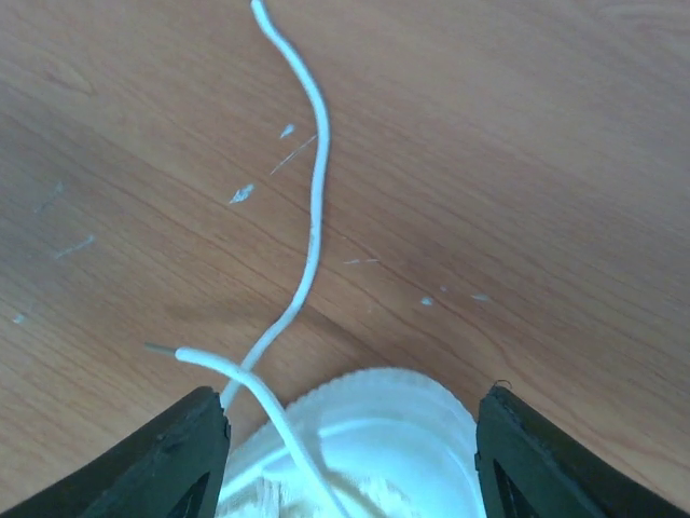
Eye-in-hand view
**Question:** Give the horizontal offset in the image from the fingertips to the small white scuff at (243, 193). No need to be exact.
**Answer:** 53 mm left.

**Question:** what's the forward distance to the shoe from the fingertips along the approach axis
No need to be exact.
**Answer:** Around 26 mm.

**Question:** What distance is the small white scuff at (243, 193) from the camera at? No need to be exact.
**Answer:** Around 204 mm.

**Question:** Tell me if the shoe is further right than the fingers.
**Answer:** Yep.

